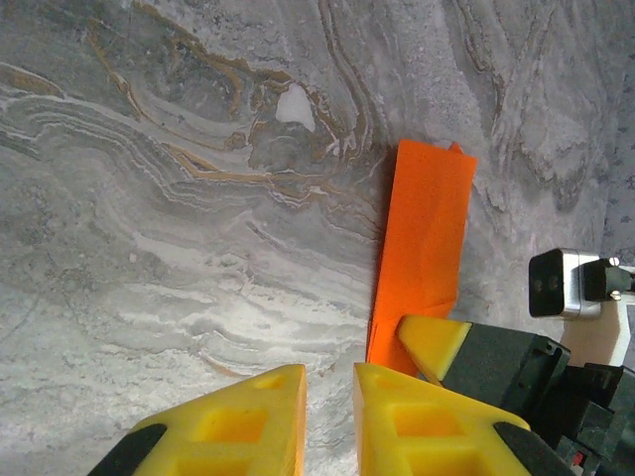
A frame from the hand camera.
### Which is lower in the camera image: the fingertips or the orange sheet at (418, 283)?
The fingertips

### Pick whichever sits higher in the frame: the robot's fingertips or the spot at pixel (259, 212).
The spot at pixel (259, 212)

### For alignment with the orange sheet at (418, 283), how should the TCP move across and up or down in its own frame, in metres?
Right: 0.057 metres, then down: 0.058 metres

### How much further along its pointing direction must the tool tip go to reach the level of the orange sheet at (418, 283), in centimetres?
Approx. 13.9 centimetres

